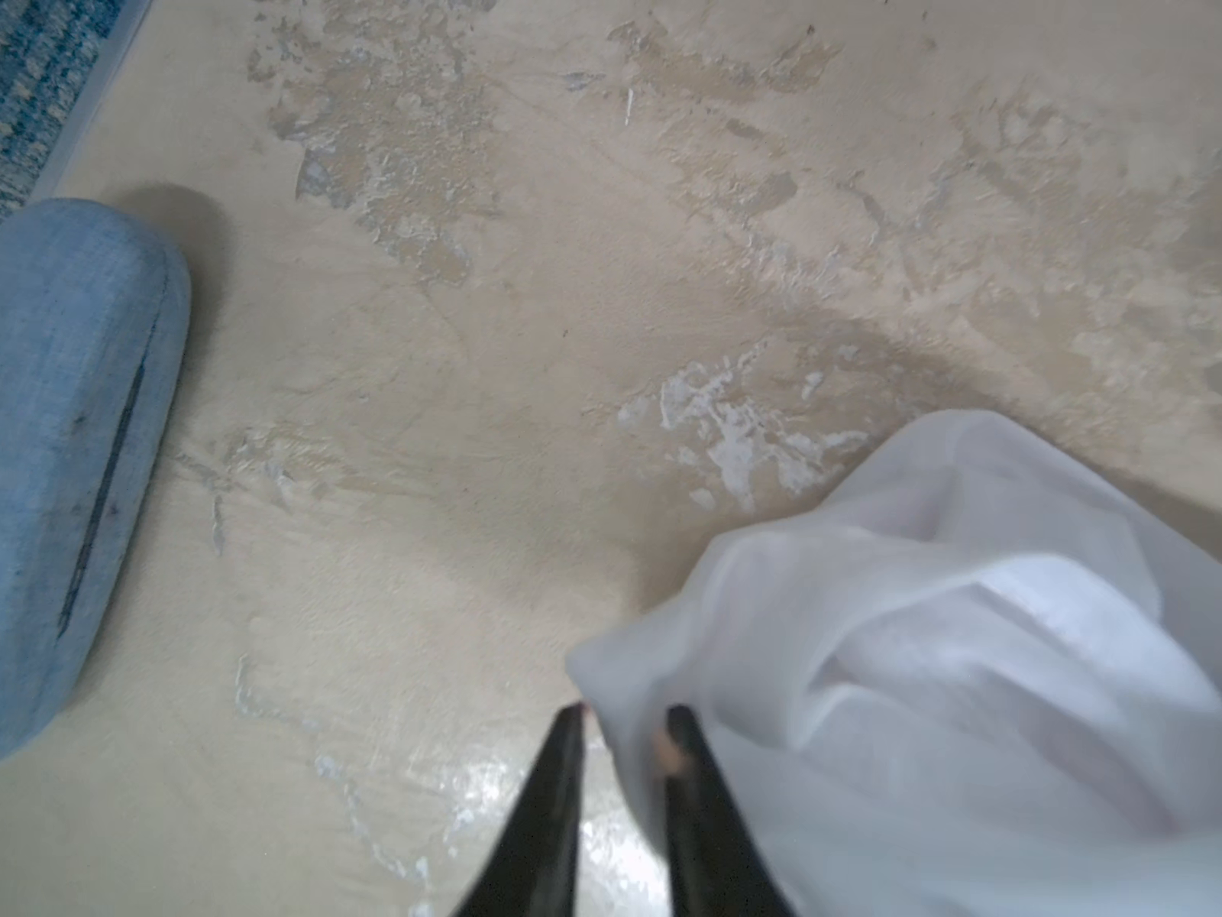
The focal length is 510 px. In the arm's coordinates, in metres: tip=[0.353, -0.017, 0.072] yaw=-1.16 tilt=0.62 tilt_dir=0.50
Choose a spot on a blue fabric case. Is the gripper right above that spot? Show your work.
Blue fabric case: at (38, 476)
Spot straight below the gripper: (621, 734)
Gap right in the image ≈ -0.159 m
Gap up in the image ≈ 0.050 m
Image right, in the arm's axes = (cos(yaw), sin(yaw)) = (cos(-1.16), sin(-1.16)) = (0.399, -0.917)
Image up, in the arm's axes = (-sin(yaw), cos(yaw)) = (0.917, 0.399)
Move = gap right * image right + gap up * image up = -0.159 * (0.399, -0.917) + 0.050 * (0.917, 0.399) = (-0.018, 0.166) m
Goal = tip + move = (0.353, -0.017) + (-0.018, 0.166) = (0.335, 0.149) m
Distance to move = sqrt((-0.018)^2 + 0.166^2) = 0.167 m
Lined up (within 0.02 m)? 0.167 >= 0.02, so no
